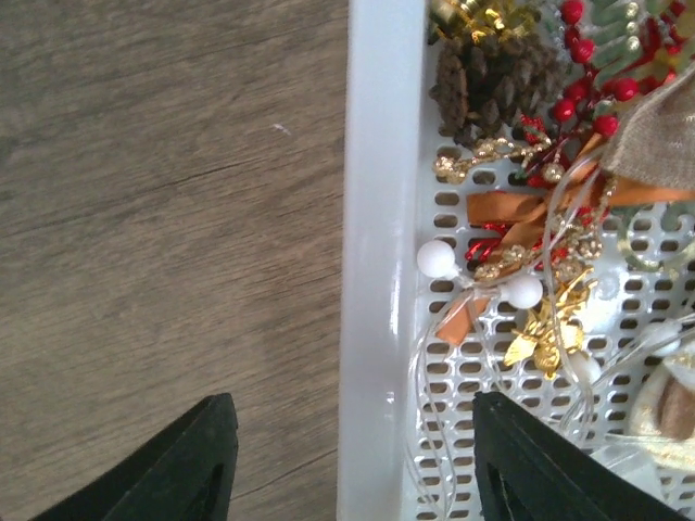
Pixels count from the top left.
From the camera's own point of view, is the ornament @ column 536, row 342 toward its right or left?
right
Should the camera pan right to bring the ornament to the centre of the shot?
yes
